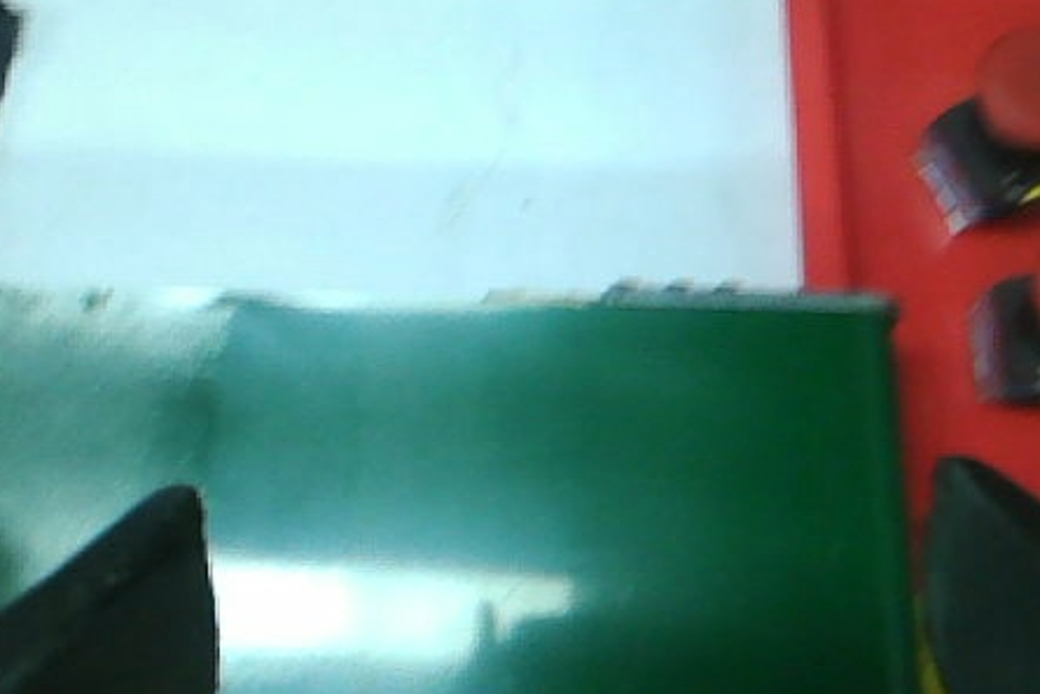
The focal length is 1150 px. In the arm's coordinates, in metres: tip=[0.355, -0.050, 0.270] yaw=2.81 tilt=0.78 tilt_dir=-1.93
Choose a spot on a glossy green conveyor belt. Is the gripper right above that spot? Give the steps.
Glossy green conveyor belt: pixel (400, 613)
Going straight down, the gripper lands at: (566, 677)
Gap right in the image ≈ -0.041 m
Gap up in the image ≈ 0.014 m
Image right, in the arm's axes = (cos(yaw), sin(yaw)) = (cos(2.81), sin(2.81)) = (-0.946, 0.326)
Image up, in the arm's axes = (-sin(yaw), cos(yaw)) = (-0.326, -0.946)
Move = gap right × image right + gap up × image up = -0.041 × (-0.946, 0.326) + 0.014 × (-0.326, -0.946) = (0.034, -0.027) m
New position = tip + move = (0.355, -0.050) + (0.034, -0.027) = (0.389, -0.077) m
Distance to move = √(0.034² + (-0.027)²) = 0.043 m
Lined up (within 0.02 m)? 0.043 ≥ 0.02, so no
